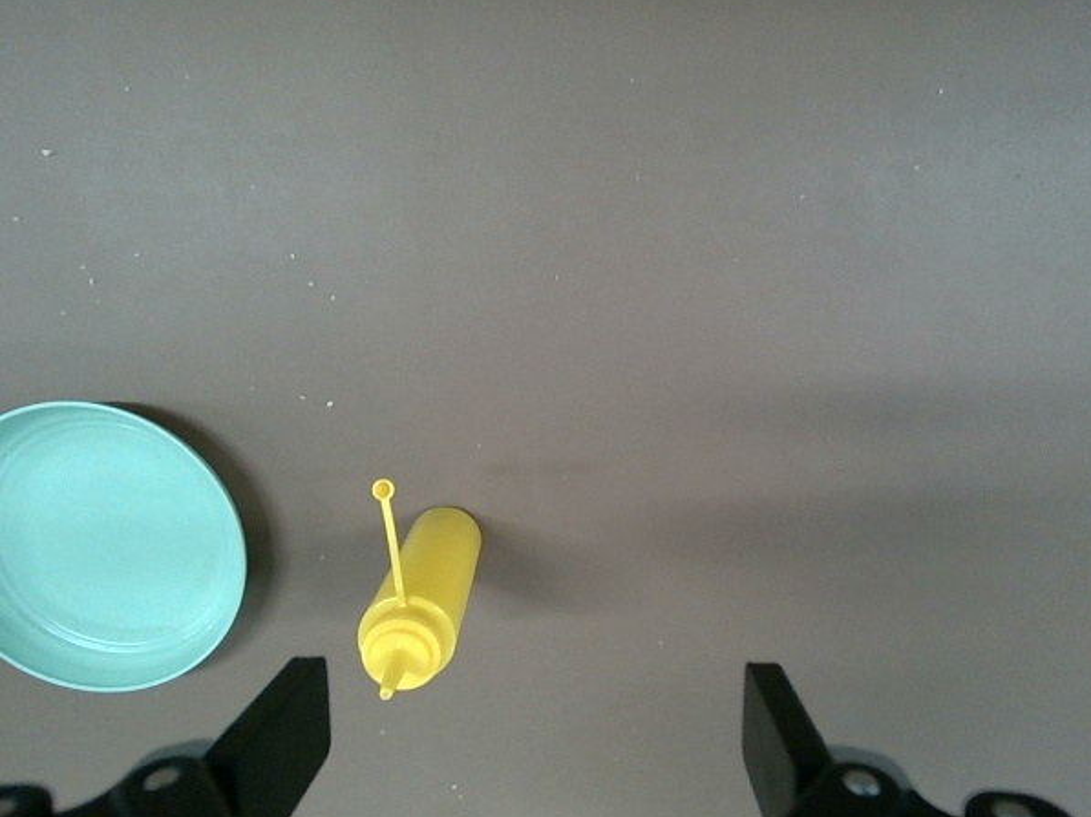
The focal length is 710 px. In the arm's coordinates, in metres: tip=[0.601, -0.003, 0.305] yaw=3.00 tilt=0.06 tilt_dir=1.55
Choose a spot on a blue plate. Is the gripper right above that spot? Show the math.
Blue plate: pixel (123, 560)
Where the gripper would land: (565, 429)
Error right in the picture ~ -0.300 m
Error up in the picture ~ -0.086 m
Picture right, in the arm's axes = (cos(yaw), sin(yaw)) = (cos(3.00), sin(3.00)) = (-0.990, 0.141)
Picture up, in the arm's axes = (-sin(yaw), cos(yaw)) = (-0.141, -0.990)
Move = error right * picture right + error up * picture up = -0.300 * (-0.990, 0.141) + (-0.086) * (-0.141, -0.990) = (0.309, 0.043) m
Target = tip + move = (0.601, -0.003) + (0.309, 0.043) = (0.910, 0.040) m
Length of the move = sqrt(0.309**2 + 0.043**2) = 0.312 m
Lined up (within 0.02 m)? 0.312 >= 0.02, so no
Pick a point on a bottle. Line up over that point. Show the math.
Bottle: pixel (408, 633)
Where the gripper would land: (565, 429)
Error right in the picture ~ -0.073 m
Error up in the picture ~ -0.070 m
Picture right, in the arm's axes = (cos(yaw), sin(yaw)) = (cos(3.00), sin(3.00)) = (-0.990, 0.141)
Picture up, in the arm's axes = (-sin(yaw), cos(yaw)) = (-0.141, -0.990)
Move = error right * picture right + error up * picture up = -0.073 * (-0.990, 0.141) + (-0.070) * (-0.141, -0.990) = (0.082, 0.059) m
Target = tip + move = (0.601, -0.003) + (0.082, 0.059) = (0.683, 0.056) m
Length of the move = sqrt(0.082**2 + 0.059**2) = 0.101 m
Lined up already (within 0.02 m)? 0.101 >= 0.02, so no
